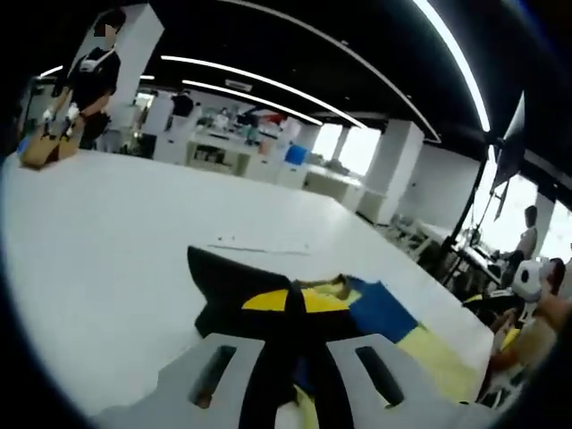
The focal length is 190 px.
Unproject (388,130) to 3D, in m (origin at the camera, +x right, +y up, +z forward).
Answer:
(2.325, 1.961, 3.964)

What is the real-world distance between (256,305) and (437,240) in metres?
2.238

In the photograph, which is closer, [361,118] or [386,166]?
[386,166]

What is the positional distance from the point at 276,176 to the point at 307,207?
5.414 feet

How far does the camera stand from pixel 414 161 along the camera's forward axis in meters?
3.837

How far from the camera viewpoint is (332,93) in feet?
13.829

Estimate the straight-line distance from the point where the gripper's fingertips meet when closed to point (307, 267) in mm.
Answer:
296

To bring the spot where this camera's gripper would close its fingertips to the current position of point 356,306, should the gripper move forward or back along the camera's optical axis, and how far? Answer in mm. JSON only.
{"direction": "forward", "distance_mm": 197}

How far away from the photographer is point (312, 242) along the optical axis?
53.3 cm

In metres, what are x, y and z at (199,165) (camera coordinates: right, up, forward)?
(-2.148, 1.020, 3.866)

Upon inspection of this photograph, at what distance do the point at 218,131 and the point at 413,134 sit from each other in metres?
5.348

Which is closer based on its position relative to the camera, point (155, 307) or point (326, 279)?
point (155, 307)

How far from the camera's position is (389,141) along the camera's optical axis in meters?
3.925

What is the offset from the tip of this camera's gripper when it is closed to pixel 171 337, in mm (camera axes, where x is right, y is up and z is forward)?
(-147, -104, 30)

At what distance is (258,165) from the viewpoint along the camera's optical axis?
2.263 metres

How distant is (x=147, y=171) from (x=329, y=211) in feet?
2.766

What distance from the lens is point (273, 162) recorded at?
7.625ft

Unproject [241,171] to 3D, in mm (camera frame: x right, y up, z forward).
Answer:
(-715, 540, 2496)

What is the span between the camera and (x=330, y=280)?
0.388m

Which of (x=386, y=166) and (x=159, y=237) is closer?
(x=159, y=237)

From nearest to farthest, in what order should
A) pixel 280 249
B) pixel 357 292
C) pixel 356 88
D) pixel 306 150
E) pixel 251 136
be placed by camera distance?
pixel 357 292 < pixel 280 249 < pixel 306 150 < pixel 356 88 < pixel 251 136

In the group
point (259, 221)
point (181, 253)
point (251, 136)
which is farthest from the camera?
point (251, 136)

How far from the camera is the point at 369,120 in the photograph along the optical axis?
489.6 cm

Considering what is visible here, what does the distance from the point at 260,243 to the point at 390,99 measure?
4.283m

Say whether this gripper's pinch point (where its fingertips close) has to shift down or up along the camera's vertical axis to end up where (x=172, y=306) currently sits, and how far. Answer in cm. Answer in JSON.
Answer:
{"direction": "down", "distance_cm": 8.1}

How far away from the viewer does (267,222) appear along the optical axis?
0.557 m

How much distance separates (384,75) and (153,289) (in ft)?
11.601
